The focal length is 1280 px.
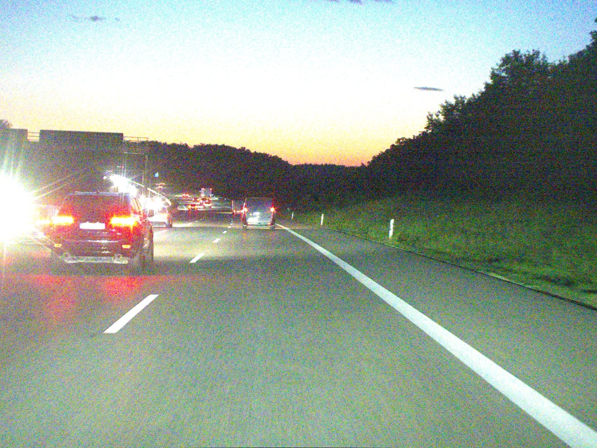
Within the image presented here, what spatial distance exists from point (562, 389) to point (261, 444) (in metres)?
3.64

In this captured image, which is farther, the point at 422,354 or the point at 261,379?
the point at 422,354

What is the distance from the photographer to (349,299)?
67.1ft

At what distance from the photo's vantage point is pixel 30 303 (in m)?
19.0

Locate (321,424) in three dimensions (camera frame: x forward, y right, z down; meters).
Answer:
(8.81, 0.16, 1.37)

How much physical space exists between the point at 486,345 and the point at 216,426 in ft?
19.7

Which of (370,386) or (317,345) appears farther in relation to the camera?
(317,345)

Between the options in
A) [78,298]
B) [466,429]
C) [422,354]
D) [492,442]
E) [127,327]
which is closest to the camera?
[492,442]

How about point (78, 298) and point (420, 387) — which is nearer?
point (420, 387)

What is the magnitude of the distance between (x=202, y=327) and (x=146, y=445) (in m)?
7.54

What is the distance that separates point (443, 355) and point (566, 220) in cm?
3224

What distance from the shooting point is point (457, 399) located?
10.3 m

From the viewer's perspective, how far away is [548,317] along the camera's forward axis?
17.8m

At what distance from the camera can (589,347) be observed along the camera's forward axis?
14.0 metres

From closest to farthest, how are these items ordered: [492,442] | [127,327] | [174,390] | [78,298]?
[492,442], [174,390], [127,327], [78,298]

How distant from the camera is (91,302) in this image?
19.0 metres

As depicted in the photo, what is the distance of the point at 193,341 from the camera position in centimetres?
1413

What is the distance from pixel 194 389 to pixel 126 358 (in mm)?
2200

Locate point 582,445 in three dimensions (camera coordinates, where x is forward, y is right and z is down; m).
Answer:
(8.34, 1.84, 1.43)

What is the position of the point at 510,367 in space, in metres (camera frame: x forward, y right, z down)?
(12.25, 2.03, 1.36)

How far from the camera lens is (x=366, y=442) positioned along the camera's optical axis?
8.27 m

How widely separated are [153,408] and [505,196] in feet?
164

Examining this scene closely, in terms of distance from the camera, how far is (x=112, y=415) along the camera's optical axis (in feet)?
30.1
